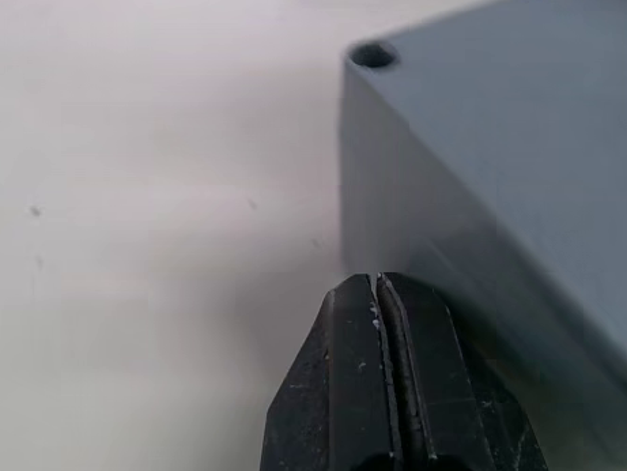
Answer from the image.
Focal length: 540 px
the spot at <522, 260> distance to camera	67 mm.
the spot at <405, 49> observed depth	87 mm.
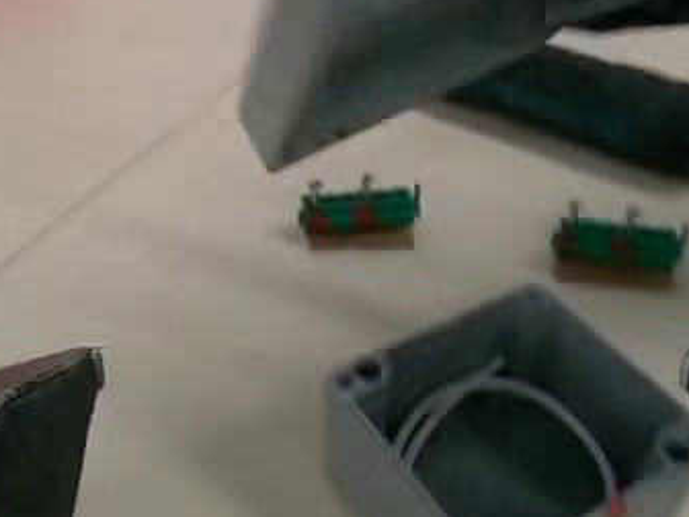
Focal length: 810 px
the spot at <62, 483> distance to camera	83 mm.
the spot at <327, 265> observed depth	316 mm.
